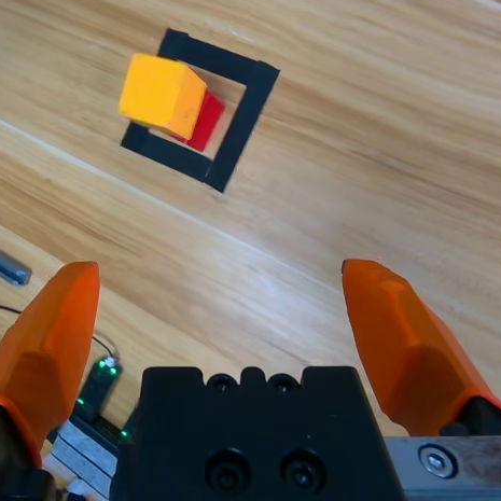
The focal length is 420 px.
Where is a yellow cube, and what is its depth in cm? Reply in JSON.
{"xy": [163, 92], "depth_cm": 26.4}
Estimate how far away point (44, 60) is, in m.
0.38
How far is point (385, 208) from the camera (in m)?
0.30
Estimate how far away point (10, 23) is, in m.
0.39
